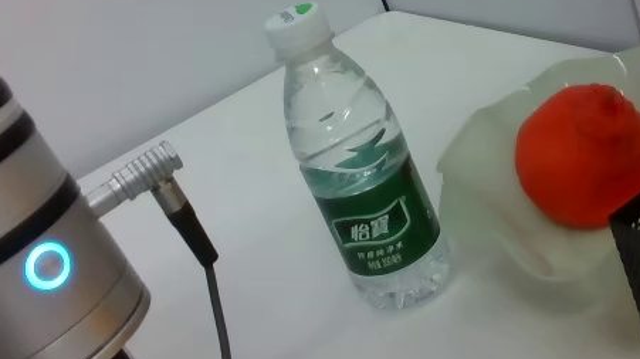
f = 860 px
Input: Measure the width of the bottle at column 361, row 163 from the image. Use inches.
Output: 2.3 inches, roughly.
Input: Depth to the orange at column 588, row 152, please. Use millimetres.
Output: The orange at column 588, row 152 sits about 470 millimetres away.
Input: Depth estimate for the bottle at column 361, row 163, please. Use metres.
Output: Looks like 0.450 metres.
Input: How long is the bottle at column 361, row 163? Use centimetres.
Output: Roughly 17.8 centimetres.
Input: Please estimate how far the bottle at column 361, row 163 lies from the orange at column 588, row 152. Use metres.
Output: They're about 0.125 metres apart.
